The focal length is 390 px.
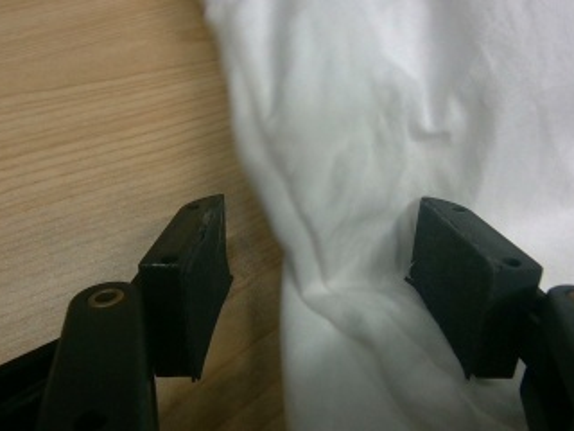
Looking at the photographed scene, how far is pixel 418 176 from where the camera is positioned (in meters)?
0.11

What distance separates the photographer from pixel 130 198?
115 millimetres

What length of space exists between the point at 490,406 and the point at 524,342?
0.67 inches

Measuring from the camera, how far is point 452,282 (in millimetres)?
83

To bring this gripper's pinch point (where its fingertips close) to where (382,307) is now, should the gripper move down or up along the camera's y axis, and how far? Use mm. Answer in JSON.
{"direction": "down", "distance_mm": 26}

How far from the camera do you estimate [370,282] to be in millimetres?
96

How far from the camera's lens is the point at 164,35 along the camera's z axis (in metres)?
0.14

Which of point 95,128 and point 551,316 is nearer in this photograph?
point 551,316

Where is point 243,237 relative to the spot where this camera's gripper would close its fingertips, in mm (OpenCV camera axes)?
(-17, 11, 3)

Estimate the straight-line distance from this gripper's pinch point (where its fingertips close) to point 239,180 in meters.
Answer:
0.02

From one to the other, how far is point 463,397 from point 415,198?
0.164 feet

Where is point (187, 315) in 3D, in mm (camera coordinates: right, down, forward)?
(-18, 18, 69)

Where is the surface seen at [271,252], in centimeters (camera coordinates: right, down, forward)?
(-0.4, 0.9, 9.9)

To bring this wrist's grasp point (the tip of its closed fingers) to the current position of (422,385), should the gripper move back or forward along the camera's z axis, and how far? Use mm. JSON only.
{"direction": "back", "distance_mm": 26}

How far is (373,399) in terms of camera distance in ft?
0.27

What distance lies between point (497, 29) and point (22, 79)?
16.6cm

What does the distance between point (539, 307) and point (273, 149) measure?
70 mm

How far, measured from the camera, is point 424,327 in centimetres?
8.8

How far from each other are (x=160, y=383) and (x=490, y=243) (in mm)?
82

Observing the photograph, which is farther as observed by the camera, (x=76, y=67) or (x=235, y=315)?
(x=76, y=67)

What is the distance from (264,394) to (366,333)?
3.0 cm

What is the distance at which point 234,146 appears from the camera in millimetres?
117

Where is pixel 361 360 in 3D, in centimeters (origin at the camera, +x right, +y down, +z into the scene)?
(1.6, 3.2, 8.5)

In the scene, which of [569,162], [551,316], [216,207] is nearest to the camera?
[551,316]

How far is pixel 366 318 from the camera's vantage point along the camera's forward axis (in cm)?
8.8

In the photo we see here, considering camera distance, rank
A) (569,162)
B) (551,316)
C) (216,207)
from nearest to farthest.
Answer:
1. (551,316)
2. (216,207)
3. (569,162)

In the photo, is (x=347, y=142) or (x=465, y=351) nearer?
(x=465, y=351)
